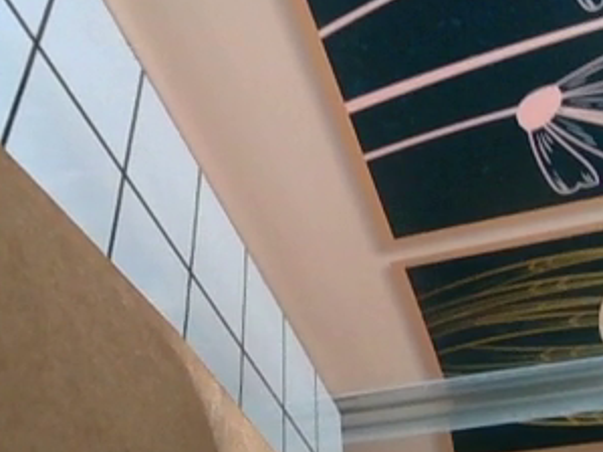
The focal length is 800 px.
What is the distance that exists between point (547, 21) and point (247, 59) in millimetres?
205

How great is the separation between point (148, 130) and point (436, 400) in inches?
21.24

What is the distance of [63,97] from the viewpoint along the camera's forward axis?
0.41 metres

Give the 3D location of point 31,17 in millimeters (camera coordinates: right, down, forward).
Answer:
(-138, -107, 394)

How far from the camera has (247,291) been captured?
65.0 centimetres

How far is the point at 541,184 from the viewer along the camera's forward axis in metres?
0.69

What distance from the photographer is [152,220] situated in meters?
0.49

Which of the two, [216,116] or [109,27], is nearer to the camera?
[109,27]

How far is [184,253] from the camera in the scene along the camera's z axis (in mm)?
532

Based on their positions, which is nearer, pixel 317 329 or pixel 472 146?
pixel 472 146

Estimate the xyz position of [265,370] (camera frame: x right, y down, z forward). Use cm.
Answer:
(-3.1, 11.8, 65.4)

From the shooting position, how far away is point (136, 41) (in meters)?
0.53

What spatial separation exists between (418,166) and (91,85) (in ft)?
1.00

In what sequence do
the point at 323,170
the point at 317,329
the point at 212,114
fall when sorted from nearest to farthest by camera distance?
the point at 212,114, the point at 323,170, the point at 317,329

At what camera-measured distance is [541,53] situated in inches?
23.03

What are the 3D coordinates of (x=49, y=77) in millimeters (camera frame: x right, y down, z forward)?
(-130, -77, 400)

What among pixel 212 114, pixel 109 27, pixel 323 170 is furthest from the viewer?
pixel 323 170

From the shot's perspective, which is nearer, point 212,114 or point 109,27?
point 109,27

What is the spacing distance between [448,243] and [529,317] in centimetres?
15.1

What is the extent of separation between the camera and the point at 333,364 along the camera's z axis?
0.88m

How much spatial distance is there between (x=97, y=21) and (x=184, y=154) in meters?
0.13

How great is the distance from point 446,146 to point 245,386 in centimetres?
24.5

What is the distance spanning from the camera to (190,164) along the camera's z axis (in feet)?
1.91
